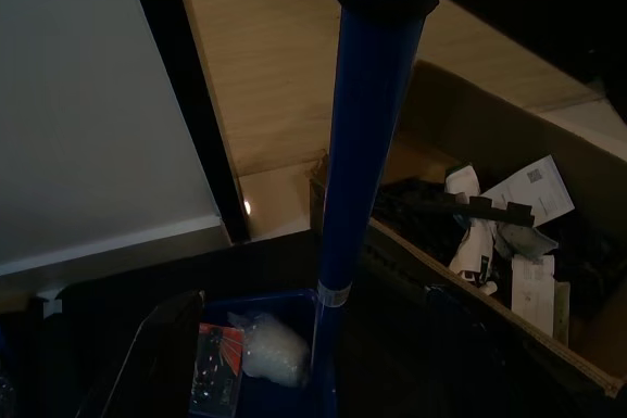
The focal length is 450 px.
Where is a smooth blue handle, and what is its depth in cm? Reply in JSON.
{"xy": [365, 150], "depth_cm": 12.2}
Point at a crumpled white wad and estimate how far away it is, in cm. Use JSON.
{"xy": [274, 349], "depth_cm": 58.6}
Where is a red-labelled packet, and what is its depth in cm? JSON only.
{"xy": [217, 365], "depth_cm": 60.9}
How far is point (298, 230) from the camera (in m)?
0.735
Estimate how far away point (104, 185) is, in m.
0.538
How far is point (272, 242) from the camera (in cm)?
72.2
